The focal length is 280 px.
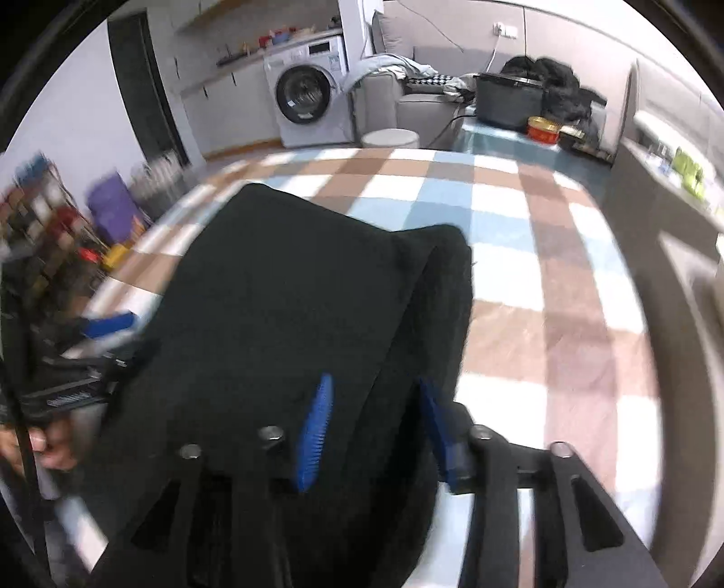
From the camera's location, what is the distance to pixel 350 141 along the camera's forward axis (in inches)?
72.90

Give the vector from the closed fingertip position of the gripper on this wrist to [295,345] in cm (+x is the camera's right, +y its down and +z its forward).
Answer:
(-5.2, -1.3, 4.9)

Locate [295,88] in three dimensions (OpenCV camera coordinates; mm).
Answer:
(-617, -1783, 1637)

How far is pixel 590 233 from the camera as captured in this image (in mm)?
242

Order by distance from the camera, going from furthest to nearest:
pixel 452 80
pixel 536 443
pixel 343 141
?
pixel 343 141, pixel 452 80, pixel 536 443

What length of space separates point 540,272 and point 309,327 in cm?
20.0

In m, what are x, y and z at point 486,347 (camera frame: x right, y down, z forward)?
(0.078, 0.026, 0.179)

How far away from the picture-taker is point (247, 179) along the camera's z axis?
1.423ft

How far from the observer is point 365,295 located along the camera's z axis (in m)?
0.19

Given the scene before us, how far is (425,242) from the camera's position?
21.6 centimetres

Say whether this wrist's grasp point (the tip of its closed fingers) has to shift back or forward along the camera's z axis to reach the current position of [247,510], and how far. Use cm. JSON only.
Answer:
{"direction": "back", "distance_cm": 8.3}

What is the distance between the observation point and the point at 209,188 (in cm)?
45.6

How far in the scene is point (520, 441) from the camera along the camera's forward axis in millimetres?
135

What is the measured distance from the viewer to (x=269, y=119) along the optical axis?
6.505 ft

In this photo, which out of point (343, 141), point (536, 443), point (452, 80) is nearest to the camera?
point (536, 443)

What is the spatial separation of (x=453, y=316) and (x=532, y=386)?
0.07 m

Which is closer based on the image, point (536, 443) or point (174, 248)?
point (536, 443)

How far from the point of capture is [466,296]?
187 millimetres

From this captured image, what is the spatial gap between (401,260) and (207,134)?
3350 mm

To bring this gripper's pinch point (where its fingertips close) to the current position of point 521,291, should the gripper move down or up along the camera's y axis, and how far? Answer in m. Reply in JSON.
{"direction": "up", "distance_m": 0.052}

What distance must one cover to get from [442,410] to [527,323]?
0.440ft

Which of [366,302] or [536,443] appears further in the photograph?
[366,302]

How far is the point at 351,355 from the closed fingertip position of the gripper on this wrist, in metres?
0.04

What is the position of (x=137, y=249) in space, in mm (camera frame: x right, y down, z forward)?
(-429, -110, 361)

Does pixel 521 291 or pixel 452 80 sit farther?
pixel 452 80

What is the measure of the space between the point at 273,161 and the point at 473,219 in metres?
0.42

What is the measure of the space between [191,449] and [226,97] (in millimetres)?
3114
